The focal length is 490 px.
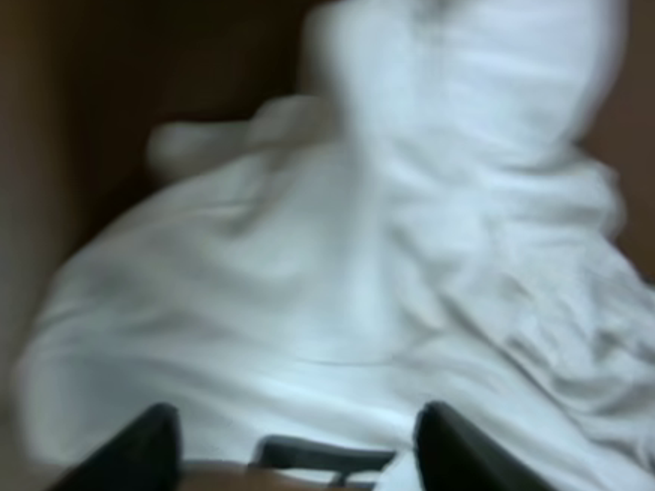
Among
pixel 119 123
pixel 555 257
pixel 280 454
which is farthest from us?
pixel 555 257

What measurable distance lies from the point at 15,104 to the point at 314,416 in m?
0.193

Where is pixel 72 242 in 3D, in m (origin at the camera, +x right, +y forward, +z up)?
(-0.102, 0.190, 0.001)

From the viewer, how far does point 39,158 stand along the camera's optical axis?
0.585 feet

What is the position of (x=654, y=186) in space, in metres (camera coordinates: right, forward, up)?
(0.270, 0.418, 0.048)

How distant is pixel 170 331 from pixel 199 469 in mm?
79

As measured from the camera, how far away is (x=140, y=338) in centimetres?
20.7

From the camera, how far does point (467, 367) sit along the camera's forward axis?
29.5 centimetres

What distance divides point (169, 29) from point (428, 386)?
0.225 metres

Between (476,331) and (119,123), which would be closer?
(119,123)

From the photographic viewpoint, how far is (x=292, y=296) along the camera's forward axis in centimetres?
22.7

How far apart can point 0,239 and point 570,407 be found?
0.379 metres

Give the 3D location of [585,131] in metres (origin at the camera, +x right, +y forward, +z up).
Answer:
(0.181, 0.354, 0.080)

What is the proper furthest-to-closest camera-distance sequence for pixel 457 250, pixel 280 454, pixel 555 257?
pixel 555 257 > pixel 457 250 > pixel 280 454

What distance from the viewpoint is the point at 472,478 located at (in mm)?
68

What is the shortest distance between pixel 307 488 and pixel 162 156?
0.193 m

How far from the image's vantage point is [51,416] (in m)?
0.197

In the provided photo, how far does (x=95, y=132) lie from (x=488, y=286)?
9.32 inches

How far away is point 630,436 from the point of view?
44.9cm

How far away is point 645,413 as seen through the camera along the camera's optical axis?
45.9 centimetres

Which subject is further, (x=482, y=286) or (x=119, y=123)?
(x=482, y=286)

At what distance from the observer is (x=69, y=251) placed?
190mm

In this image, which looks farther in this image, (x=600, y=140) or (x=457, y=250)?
(x=600, y=140)
